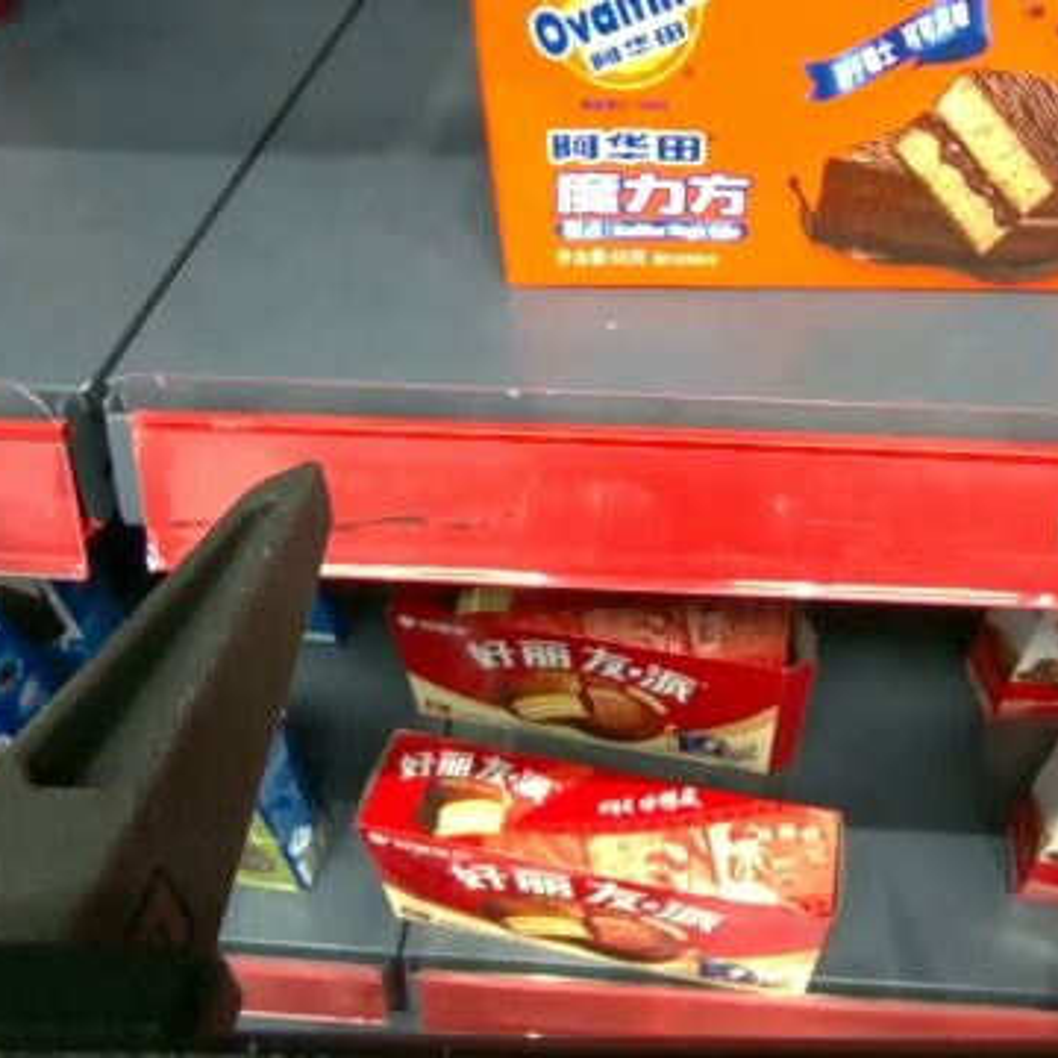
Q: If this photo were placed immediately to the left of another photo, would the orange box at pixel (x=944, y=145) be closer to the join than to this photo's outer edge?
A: yes
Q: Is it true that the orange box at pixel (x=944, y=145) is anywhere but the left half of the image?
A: yes
